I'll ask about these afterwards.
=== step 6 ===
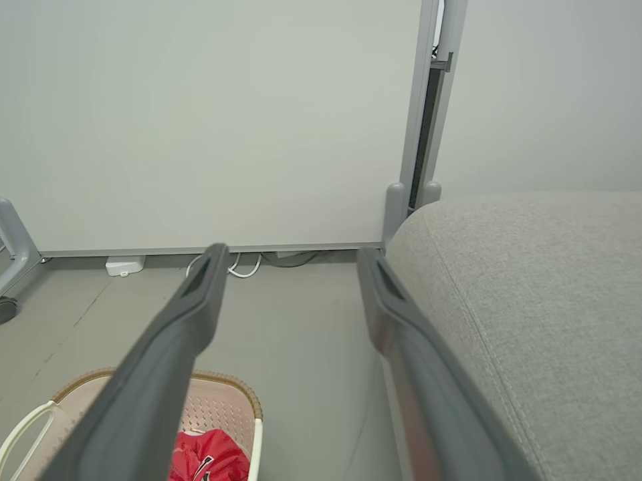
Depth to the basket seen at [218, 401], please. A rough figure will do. It's 0.45 m away.
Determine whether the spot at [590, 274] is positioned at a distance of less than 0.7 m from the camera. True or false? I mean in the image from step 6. true
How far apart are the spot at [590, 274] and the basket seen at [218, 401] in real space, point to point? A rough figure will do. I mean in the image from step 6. Roughly 0.46 m in a straight line.
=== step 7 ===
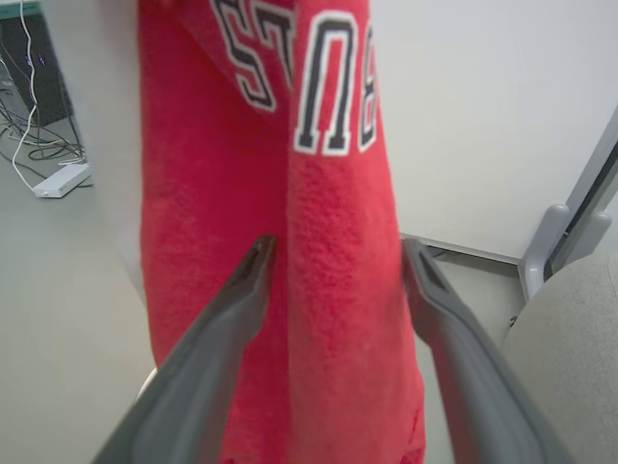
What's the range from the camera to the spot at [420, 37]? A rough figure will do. It's 0.52 m away.
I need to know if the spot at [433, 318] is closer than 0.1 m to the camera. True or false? true
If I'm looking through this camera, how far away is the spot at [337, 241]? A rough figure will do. The spot at [337, 241] sits about 0.08 m away.
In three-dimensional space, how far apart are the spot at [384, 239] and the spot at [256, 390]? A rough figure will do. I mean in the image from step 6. Approximately 0.46 m.
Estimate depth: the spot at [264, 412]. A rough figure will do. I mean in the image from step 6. 0.55 m or so.
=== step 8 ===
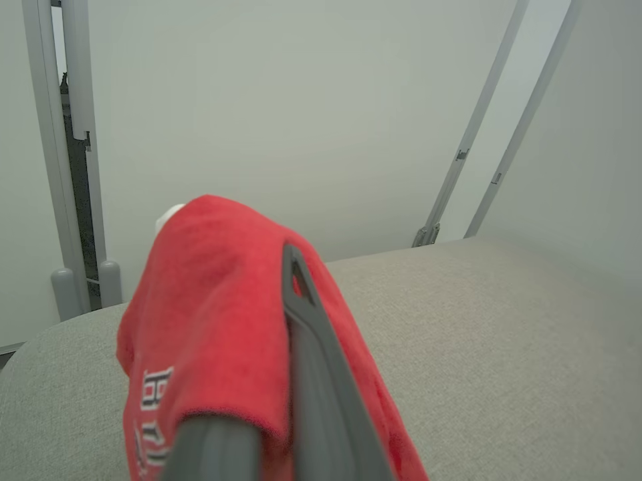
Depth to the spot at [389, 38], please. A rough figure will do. It's roughly 0.72 m from the lens.
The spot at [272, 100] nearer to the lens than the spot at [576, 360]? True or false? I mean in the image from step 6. false
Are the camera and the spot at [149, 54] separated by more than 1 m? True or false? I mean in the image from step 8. false
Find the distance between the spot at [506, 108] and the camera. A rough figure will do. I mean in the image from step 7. Depth: 0.53 m.
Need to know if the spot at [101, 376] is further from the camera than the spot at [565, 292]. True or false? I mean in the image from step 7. true
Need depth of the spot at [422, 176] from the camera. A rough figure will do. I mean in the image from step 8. Estimated at 1.07 m.
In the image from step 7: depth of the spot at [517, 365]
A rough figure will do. About 0.41 m from the camera.
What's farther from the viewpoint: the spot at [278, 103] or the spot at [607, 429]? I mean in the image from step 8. the spot at [278, 103]
